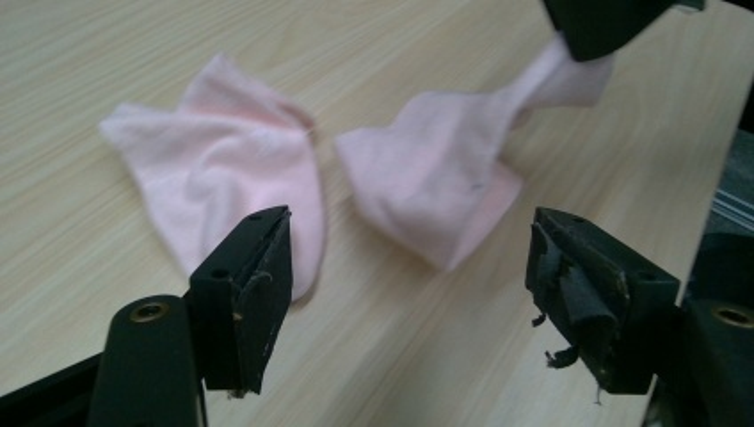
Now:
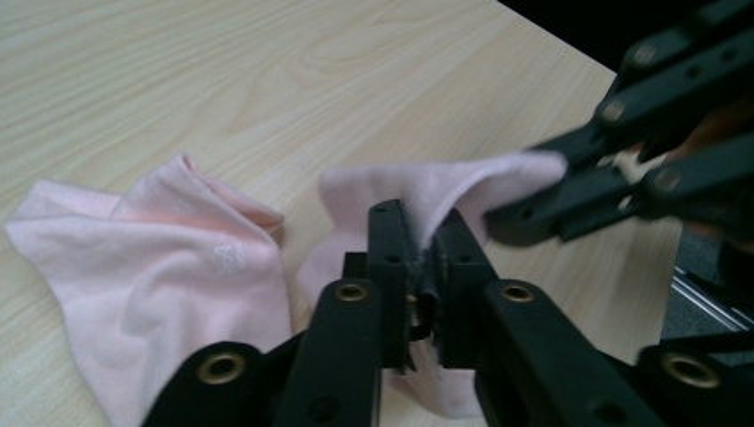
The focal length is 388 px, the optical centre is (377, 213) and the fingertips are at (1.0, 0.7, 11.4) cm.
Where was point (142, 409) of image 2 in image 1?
[203, 253]
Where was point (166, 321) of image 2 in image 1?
[217, 188]
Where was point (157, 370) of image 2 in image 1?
[211, 225]
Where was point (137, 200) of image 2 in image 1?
[191, 97]
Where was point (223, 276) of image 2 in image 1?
[261, 157]
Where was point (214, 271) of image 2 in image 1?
[253, 152]
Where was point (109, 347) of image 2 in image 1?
[176, 211]
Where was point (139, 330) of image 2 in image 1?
[197, 197]
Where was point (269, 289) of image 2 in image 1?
[301, 169]
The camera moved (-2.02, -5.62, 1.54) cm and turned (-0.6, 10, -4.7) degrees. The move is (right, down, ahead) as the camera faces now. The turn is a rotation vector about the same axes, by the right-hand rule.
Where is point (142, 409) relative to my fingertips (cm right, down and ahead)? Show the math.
In image 1: (203, 253)
Lens distortion: small
With the camera's turn undone = (203, 253) rotated by (0.6, -10, 4.7) degrees = (111, 234)
Shift in y = 234 - 409 = -175 px
Pixels from centre = 234 - 213 = 21 px
Depth = (focal length * move down - pixels from centre * move ahead) / shift = (388 * (-5.62) - 21 * 1.54) / (-175) = (-2180.56 - 32.34) / (-175) = -2212.9 / (-175) = 12.6 cm
Right of the camera = (x - centre x) * depth / focal length = (142 - 377) * 12.6 / 388 = -7.6 cm
Down from the camera = (y - centre y) * depth / focal length = (409 - 213) * 12.6 / 388 = 6.4 cm
Offset = (right, down, depth) - fingertips = (-7.6, 6.4, 12.6) - (1.0, 0.7, 11.4) = (-8.6, 5.7, 1.2) cm
Is that point where the fingertips would close? no
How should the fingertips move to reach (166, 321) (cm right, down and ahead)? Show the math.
In image 1: (217, 188)
Lens distortion: small
With the camera's turn undone = (217, 188) rotated by (0.6, -10, 4.7) degrees = (134, 164)
Shift in y = 164 - 321 = -157 px
Pixels from centre = 164 - 213 = -49 px
Depth = (focal length * move down - pixels from centre * move ahead) / shift = (388 * (-5.62) - (-49) * 1.54) / (-157) = (-2180.56 - (-75.46)) / (-157) = -2105.1 / (-157) = 13.4 cm
Right of the camera = (x - centre x) * depth / focal length = (166 - 377) * 13.4 / 388 = -7.3 cm
Down from the camera = (y - centre y) * depth / focal length = (321 - 213) * 13.4 / 388 = 3.7 cm
Offset = (right, down, depth) - fingertips = (-7.3, 3.7, 13.4) - (1.0, 0.7, 11.4) = (-8.3, 3.0, 2.0) cm
Is that point where the fingertips would close? no
